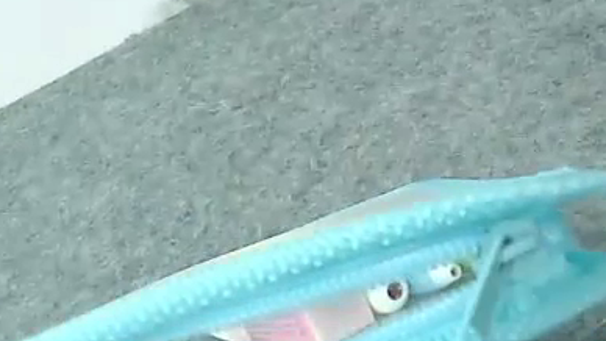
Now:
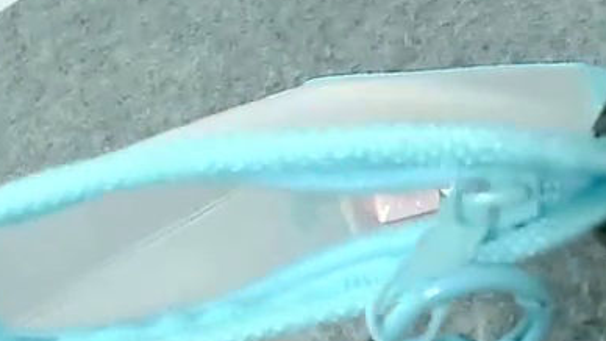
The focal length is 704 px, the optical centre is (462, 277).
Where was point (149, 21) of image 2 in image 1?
[59, 161]
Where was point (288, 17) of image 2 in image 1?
[198, 150]
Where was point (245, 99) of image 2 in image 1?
[156, 230]
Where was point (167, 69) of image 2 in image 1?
[77, 205]
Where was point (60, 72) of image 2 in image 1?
out of view
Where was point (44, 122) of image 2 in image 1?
out of view
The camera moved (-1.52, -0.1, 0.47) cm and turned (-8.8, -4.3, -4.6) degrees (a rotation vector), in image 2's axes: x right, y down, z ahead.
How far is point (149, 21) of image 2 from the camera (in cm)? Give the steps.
Same point in image 1: (59, 161)
Lens distortion: small
Corrected for the turn = (59, 161) rotated by (8.8, 4.3, 4.6) degrees = (127, 23)
Shift in x = 127 - 149 = -22 px
Pixels from centre = 127 - 462 = -335 px
Depth = (focal length · move right - pixels from centre · move ahead) / shift = (704 · (-1.52) - (-335) · 0.47) / (-22) = (-1070.08 - (-157.45)) / (-22) = -912.63 / (-22) = 41.5 cm
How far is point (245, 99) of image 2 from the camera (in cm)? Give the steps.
Same point in image 1: (156, 230)
Lens distortion: small
Corrected for the turn = (156, 230) rotated by (8.8, 4.3, 4.6) degrees = (219, 100)
Shift in x = 219 - 245 = -26 px
Pixels from centre = 219 - 462 = -243 px
Depth = (focal length · move right - pixels from centre · move ahead) / shift = (704 · (-1.52) - (-243) · 0.47) / (-26) = (-1070.08 - (-114.21)) / (-26) = -955.87 / (-26) = 36.8 cm
